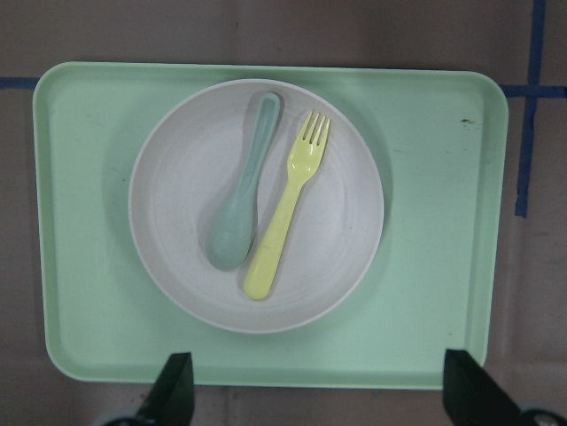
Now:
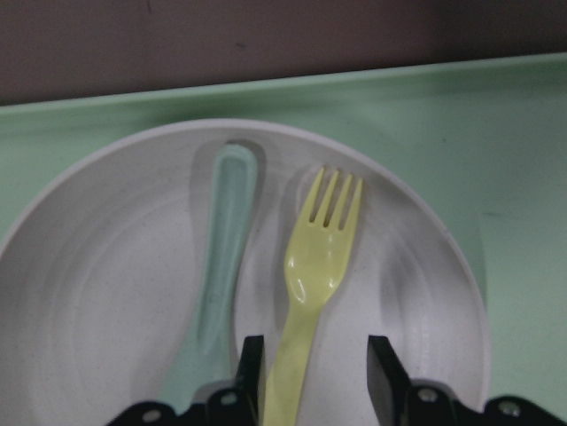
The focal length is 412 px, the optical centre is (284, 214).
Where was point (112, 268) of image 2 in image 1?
[199, 152]
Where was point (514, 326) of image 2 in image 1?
[406, 214]
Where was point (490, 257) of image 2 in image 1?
[395, 173]
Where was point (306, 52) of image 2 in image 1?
[311, 56]
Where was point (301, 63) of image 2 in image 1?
[308, 60]
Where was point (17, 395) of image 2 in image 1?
[142, 209]
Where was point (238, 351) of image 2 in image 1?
[257, 206]
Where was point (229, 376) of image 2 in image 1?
[251, 219]
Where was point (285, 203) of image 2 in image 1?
[291, 130]
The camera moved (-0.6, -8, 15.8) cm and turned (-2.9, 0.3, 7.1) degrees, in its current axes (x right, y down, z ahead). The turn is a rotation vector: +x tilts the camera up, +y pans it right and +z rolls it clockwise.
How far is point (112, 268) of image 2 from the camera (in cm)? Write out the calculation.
Same point in image 1: (199, 152)
Lens distortion: small
Corrected for the turn = (199, 152) rotated by (2.9, -0.3, -7.1) degrees = (188, 142)
Shift in y = 142 - 268 = -126 px
Pixels from centre = 142 - 214 = -72 px
Depth = (focal length · move down - pixels from centre · move ahead) / shift = (412 · (-8) - (-72) · 15.8) / (-126) = (-3296 - (-1137.6)) / (-126) = -2158.4 / (-126) = 17.1 cm
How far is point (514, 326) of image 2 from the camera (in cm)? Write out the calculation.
Same point in image 1: (406, 214)
Lens distortion: small
Corrected for the turn = (406, 214) rotated by (2.9, -0.3, -7.1) degrees = (402, 178)
Shift in y = 178 - 326 = -148 px
Pixels from centre = 178 - 214 = -36 px
Depth = (focal length · move down - pixels from centre · move ahead) / shift = (412 · (-8) - (-36) · 15.8) / (-148) = (-3296 - (-568.8)) / (-148) = -2727.2 / (-148) = 18.4 cm
